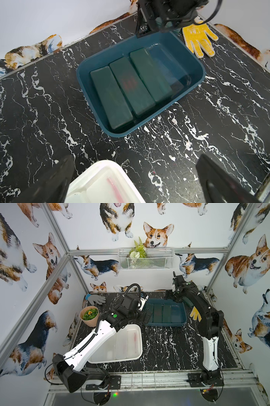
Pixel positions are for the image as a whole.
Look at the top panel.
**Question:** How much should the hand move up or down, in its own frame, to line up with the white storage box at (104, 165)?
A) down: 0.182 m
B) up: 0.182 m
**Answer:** A

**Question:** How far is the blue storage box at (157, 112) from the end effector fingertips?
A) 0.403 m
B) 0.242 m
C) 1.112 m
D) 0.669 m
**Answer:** B

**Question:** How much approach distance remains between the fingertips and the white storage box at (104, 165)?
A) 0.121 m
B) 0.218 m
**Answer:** A

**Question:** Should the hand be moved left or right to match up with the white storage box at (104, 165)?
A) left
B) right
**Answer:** A

